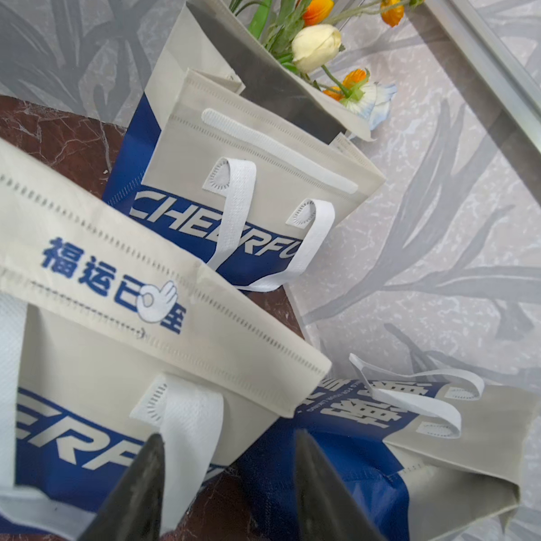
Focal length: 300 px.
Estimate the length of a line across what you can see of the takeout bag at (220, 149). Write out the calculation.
Physical span: about 19.3 cm
Edge pixels: (146, 87), (325, 236)
Span in pixels = sqrt((325 - 146)^2 + (236 - 87)^2) = 233 px
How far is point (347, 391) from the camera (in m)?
0.370
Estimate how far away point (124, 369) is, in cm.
12.4
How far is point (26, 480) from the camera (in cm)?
13.6
